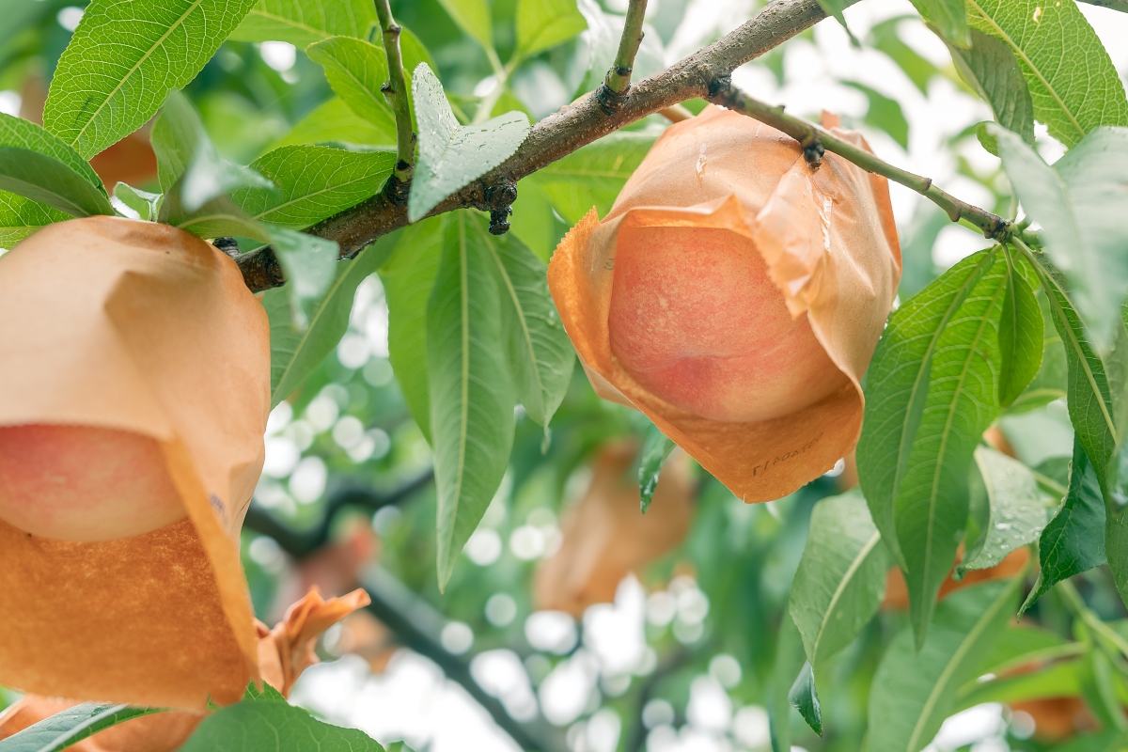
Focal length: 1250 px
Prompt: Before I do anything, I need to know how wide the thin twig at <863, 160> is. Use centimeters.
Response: 0.5

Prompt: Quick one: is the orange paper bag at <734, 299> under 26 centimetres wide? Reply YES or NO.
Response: YES

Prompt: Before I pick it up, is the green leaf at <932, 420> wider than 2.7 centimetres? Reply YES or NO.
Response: YES

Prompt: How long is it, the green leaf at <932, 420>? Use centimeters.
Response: 14.4

